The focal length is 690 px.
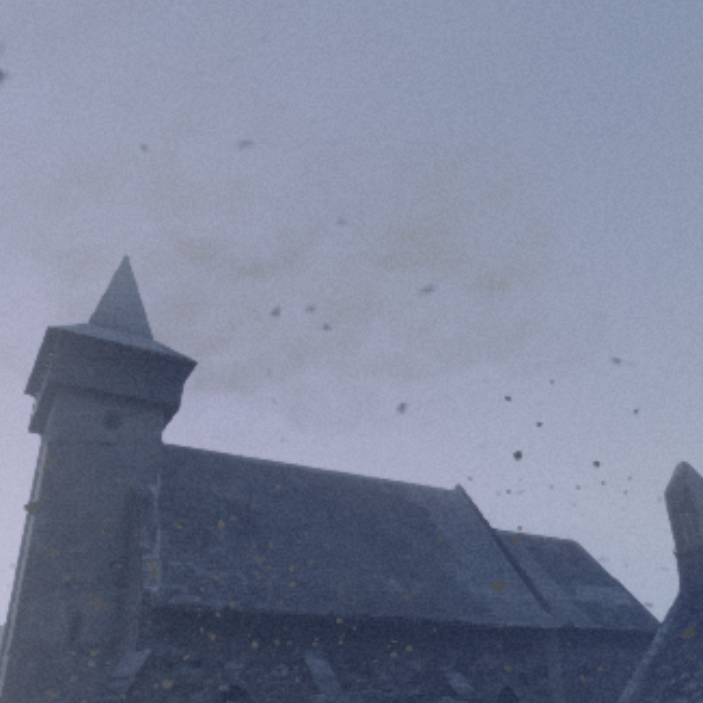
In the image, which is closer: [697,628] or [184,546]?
[184,546]

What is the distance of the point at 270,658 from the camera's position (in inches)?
673

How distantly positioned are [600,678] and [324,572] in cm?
1074

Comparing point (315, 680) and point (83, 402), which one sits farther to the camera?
point (83, 402)

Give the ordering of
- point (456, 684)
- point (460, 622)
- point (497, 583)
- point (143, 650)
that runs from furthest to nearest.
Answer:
point (497, 583), point (460, 622), point (456, 684), point (143, 650)

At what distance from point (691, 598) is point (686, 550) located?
1722 mm

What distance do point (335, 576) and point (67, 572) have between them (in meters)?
7.19

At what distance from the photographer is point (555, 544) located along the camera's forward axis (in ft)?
93.7

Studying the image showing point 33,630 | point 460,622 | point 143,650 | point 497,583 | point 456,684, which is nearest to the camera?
point 143,650

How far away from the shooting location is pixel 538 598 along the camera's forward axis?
2264cm

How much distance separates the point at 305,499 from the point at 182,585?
6635mm

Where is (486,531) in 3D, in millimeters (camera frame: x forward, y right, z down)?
(25828, 5299, 7216)

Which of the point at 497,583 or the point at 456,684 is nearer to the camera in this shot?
the point at 456,684

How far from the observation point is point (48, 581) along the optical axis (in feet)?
58.9

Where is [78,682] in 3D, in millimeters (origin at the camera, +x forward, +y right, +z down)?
(17030, -6750, 8439)

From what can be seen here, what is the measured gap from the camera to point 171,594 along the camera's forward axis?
1655 cm

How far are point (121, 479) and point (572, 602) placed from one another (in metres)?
16.2

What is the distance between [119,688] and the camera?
1458cm

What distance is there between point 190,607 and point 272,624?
247cm

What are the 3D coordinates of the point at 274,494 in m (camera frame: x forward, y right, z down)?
(22.79, -2.45, 5.00)

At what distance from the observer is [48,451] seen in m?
19.7

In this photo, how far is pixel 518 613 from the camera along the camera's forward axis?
2146cm

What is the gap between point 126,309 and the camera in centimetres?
2432
